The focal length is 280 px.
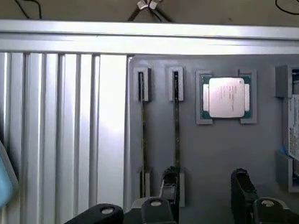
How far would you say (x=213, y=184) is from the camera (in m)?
0.31

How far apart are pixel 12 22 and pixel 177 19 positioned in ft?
2.89

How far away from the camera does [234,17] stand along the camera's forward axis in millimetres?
1104

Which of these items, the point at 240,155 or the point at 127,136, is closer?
the point at 240,155

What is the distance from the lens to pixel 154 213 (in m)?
0.10

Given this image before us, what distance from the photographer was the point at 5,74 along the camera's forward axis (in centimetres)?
33.7

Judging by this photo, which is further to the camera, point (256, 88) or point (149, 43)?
point (149, 43)

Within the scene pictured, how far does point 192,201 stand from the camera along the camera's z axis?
314 millimetres

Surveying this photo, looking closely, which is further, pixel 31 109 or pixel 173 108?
pixel 31 109

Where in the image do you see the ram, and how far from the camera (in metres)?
(176, 128), 0.309 metres

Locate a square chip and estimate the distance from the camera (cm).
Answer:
(225, 97), 28.9 cm

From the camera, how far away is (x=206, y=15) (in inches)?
43.82

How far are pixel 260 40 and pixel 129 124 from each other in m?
0.17

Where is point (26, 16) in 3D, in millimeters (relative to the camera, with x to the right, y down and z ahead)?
(-496, -392, 1184)

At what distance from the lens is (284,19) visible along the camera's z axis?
3.558 feet

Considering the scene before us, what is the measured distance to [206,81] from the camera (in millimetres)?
293

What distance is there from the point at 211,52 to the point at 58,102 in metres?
0.18

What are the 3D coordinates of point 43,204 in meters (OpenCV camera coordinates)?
(-0.120, 0.106, 0.344)

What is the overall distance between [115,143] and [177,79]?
0.10m
